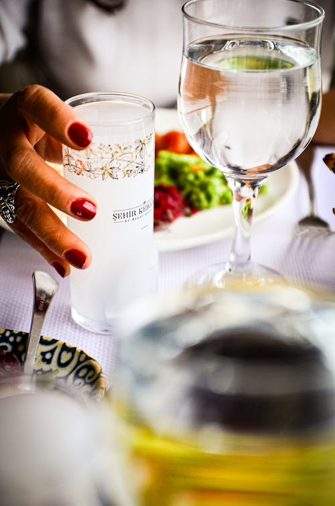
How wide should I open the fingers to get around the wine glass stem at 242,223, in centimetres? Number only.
1
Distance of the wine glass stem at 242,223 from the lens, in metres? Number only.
0.59
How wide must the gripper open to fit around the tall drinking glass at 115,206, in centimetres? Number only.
5
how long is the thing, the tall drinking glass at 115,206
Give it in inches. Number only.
6
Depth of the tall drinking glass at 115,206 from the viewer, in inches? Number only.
21
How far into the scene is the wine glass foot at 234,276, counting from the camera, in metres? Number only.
0.58
